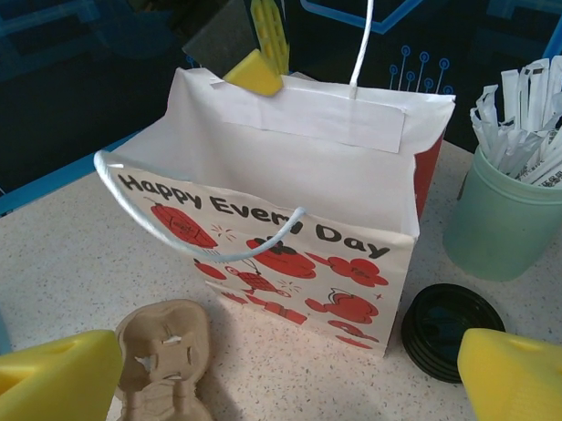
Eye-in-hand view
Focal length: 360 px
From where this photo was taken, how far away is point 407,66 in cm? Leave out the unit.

61.4

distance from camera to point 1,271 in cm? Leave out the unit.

51.7

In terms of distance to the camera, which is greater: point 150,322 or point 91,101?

point 91,101

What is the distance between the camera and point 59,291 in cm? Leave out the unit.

48.4

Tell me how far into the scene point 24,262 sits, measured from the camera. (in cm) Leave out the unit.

52.4

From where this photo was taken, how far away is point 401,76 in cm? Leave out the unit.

63.4

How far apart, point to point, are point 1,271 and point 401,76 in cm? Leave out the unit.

71.4

